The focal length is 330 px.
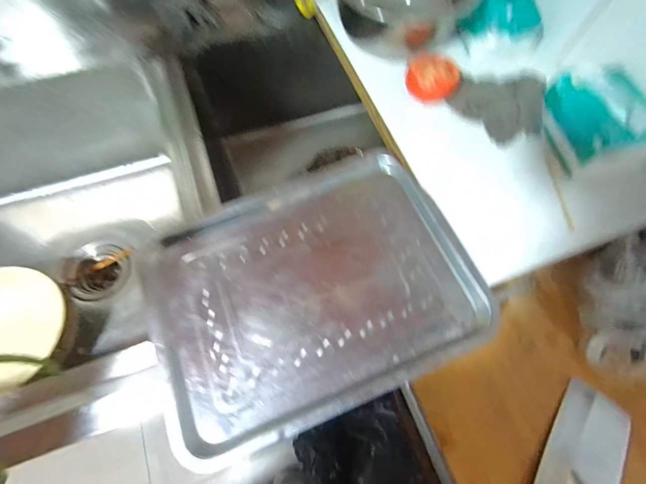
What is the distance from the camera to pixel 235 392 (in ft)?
1.08

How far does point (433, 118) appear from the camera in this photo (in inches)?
18.49

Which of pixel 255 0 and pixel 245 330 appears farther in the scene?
pixel 255 0

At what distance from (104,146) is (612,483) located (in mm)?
1005

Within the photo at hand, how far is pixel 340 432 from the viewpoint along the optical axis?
625 millimetres

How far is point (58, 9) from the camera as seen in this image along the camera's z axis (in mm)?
512

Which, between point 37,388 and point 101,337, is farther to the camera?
point 101,337

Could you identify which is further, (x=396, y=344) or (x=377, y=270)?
(x=377, y=270)

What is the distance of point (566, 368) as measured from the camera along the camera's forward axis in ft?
1.31

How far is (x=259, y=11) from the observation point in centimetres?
56.2

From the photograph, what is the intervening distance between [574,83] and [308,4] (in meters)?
0.41

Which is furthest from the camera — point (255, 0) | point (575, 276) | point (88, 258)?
point (88, 258)

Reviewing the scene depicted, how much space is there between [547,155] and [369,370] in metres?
0.36

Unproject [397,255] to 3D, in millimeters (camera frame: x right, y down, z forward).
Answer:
(88, 16, 386)

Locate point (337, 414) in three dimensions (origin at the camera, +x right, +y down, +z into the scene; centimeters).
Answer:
(1.3, 16.0, 30.5)

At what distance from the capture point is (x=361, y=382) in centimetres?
32.3

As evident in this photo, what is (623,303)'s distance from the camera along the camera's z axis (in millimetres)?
379

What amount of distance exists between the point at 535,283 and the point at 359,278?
0.25m

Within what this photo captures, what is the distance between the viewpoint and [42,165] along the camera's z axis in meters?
0.69

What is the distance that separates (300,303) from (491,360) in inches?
9.76

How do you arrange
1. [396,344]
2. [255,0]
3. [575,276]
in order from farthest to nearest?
[255,0], [575,276], [396,344]

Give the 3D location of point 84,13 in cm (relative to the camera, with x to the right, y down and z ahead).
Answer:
(-38.1, -36.5, 52.3)

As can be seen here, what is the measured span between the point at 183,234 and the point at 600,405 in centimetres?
53.1
